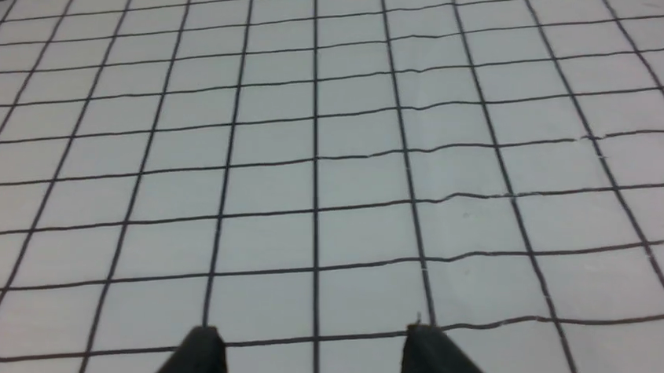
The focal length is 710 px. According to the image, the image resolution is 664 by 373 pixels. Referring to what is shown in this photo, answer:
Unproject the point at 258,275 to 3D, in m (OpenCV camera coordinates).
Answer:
(-0.033, 0.040, 0.319)

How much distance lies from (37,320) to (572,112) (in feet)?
0.955

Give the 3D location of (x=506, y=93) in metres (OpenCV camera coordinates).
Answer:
(0.099, -0.053, 0.412)

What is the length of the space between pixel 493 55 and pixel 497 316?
0.669 feet

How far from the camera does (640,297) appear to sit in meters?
0.295

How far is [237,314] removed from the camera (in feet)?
0.993

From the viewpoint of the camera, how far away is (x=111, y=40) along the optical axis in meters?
0.496

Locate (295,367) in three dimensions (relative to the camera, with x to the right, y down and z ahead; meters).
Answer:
(-0.014, 0.072, 0.280)

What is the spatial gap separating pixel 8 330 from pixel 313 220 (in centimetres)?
14.6

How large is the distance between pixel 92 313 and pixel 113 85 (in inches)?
7.49

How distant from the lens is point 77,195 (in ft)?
1.216

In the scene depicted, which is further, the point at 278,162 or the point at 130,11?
the point at 130,11

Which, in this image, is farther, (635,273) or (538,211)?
(538,211)

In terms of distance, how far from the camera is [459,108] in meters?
0.403

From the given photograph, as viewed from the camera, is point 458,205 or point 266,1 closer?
point 458,205

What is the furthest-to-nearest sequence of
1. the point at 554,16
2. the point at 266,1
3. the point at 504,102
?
the point at 266,1, the point at 554,16, the point at 504,102

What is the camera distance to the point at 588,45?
1.453 feet

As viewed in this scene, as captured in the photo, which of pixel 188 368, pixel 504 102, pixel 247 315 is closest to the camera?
pixel 188 368

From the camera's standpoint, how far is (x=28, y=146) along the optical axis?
1.336ft

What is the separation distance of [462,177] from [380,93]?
3.47 inches

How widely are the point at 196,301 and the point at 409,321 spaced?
93mm

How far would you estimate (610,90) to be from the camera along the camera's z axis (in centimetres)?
40.5

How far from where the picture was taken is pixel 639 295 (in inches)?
11.65
